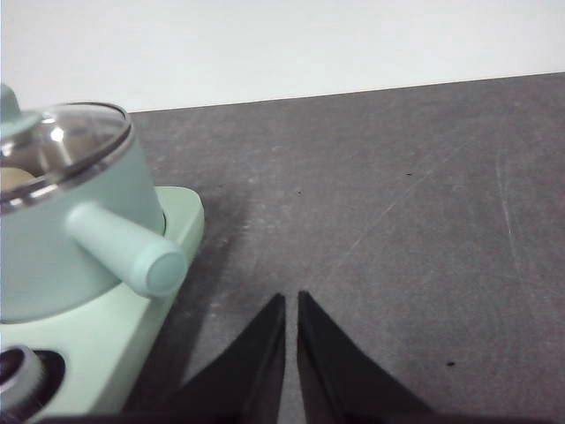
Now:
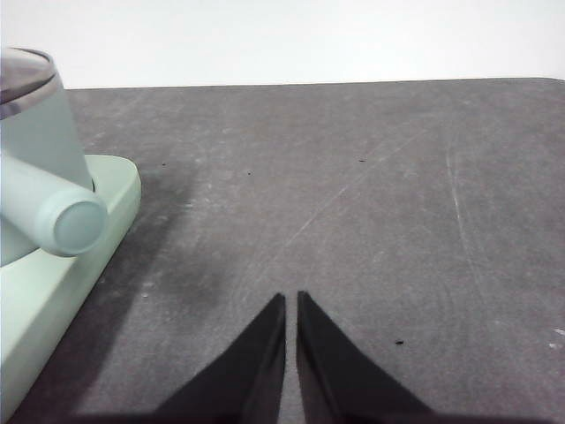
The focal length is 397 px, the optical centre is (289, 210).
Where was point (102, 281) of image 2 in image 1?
[176, 303]
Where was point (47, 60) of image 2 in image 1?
[121, 113]
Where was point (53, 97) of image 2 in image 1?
[131, 150]
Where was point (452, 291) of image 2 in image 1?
[503, 311]
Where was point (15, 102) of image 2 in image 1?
[103, 161]
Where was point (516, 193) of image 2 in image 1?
out of view
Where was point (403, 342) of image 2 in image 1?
[454, 363]
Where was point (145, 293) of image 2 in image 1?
[213, 314]
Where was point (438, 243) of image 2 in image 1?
[488, 261]
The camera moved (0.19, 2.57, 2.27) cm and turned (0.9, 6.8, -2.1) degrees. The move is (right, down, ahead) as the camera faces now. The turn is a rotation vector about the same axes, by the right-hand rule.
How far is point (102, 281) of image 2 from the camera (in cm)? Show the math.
In image 1: (176, 303)
Lens distortion: small
Without the rotation = (176, 303) rotated by (-0.9, -6.8, 2.1) degrees = (119, 308)
Disparity in y = 308 - 281 = 27 px
Pixels from centre = 308 - 210 = 98 px
Depth = (focal length × move down - pixels from centre × move ahead) / disparity = (397 × 2.57 - 98 × 2.27) / 27 = (1020.29 - 222.46) / 27 = 797.83 / 27 = 29.5 cm
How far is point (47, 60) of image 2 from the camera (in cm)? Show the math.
In image 1: (121, 113)
Lens distortion: small
Without the rotation = (121, 113) rotated by (-0.9, -6.8, 2.1) degrees = (67, 107)
Disparity in y = 107 - 60 = 47 px
Pixels from centre = 107 - 210 = -103 px
Depth = (focal length × move down - pixels from centre × move ahead) / disparity = (397 × 2.57 - (-103) × 2.27) / 47 = (1020.29 - (-233.81)) / 47 = 1254.1 / 47 = 26.7 cm
